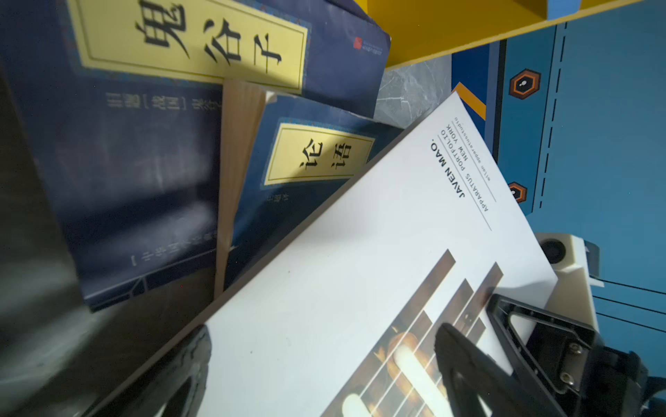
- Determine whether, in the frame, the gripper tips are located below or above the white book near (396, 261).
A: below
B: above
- A
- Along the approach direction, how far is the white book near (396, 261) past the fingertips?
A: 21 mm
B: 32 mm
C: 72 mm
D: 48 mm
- D
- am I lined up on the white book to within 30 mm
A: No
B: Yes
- A
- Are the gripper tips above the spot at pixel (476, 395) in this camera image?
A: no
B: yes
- B
